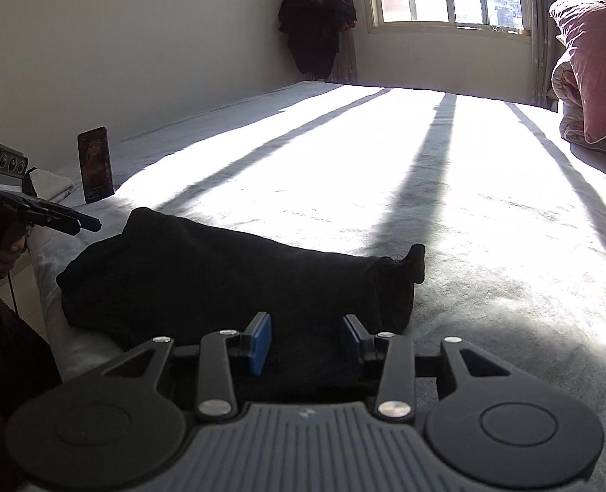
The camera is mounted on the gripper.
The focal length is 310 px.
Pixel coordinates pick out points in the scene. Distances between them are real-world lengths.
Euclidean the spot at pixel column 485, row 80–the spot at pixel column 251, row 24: 1.93 m
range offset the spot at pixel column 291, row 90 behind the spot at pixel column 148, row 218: 1.20 m
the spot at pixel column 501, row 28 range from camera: 1.58 m
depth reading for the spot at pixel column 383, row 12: 2.13 m
